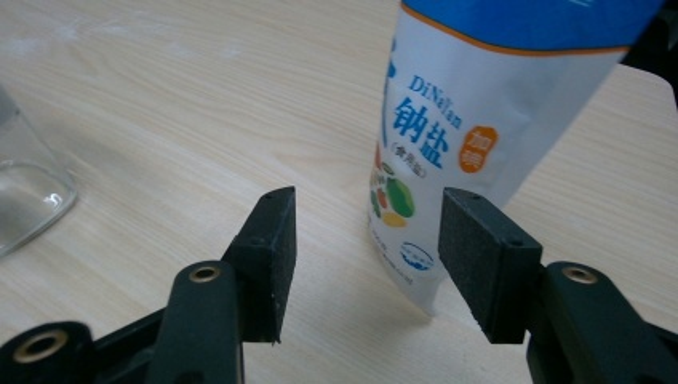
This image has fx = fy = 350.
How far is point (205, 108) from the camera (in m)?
0.296
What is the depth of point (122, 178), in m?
0.240
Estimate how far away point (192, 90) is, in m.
0.311
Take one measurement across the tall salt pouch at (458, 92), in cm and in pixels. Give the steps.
Physical span ≈ 6.5 cm
Endpoints: (392, 43), (543, 156)
Span in pixels = √((543 - 392)² + (156 - 43)²) = 189 px
